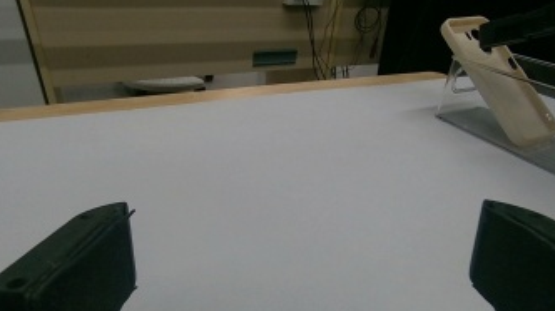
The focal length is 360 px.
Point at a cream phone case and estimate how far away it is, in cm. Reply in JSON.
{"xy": [522, 112], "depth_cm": 38.6}
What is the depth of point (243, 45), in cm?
149.9
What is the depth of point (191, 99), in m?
0.497
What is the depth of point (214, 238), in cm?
24.0
